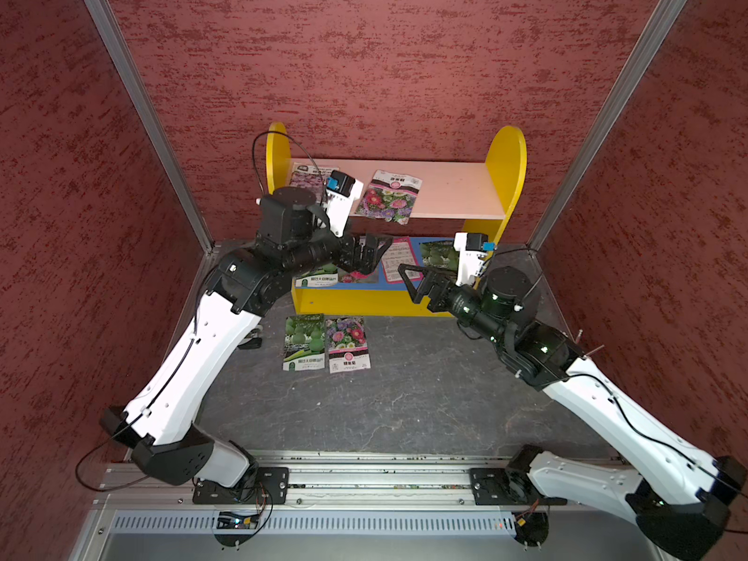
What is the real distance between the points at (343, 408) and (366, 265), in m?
0.488
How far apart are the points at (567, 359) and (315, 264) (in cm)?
37.6
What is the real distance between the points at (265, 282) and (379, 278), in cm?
56.4
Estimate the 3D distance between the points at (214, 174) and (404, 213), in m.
0.656
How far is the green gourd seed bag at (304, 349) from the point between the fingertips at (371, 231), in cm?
48.5
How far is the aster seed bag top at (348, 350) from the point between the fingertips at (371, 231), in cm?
44.8
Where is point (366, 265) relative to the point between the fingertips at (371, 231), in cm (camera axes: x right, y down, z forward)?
-1.1, 6.3, -8.0
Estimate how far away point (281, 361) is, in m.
0.940
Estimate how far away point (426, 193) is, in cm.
77.3
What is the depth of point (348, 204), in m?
0.516
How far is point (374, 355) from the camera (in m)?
0.961
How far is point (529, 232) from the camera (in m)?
1.229
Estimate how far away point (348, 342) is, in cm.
98.3
